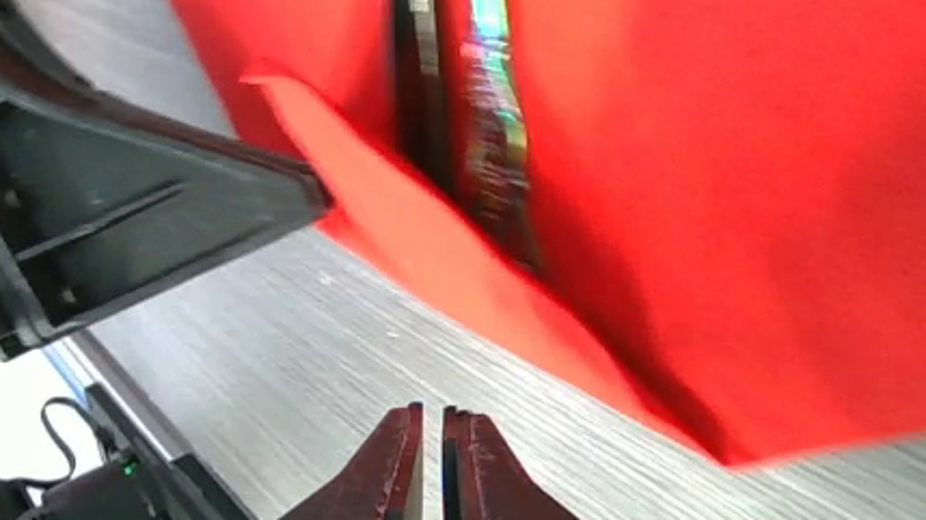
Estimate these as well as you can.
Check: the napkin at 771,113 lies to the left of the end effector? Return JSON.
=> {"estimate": false}
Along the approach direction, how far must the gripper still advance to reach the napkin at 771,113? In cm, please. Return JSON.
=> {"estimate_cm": 2.3}
